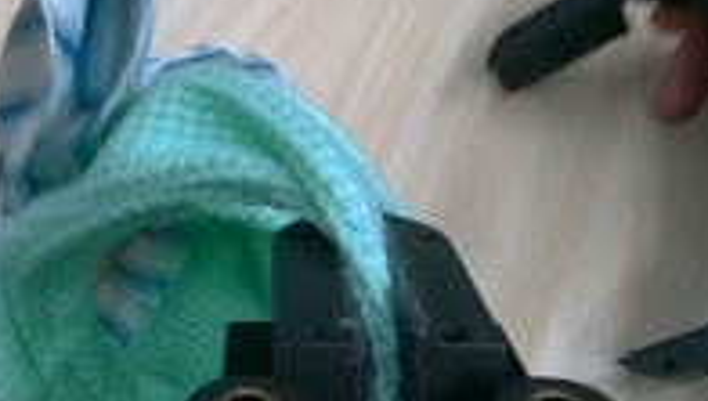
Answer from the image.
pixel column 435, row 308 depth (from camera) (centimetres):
8
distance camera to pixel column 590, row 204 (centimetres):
24
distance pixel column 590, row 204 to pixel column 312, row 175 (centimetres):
16
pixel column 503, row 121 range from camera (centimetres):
25
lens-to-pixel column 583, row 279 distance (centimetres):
23
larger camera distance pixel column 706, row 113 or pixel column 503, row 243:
pixel column 706, row 113
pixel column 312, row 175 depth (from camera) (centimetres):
10
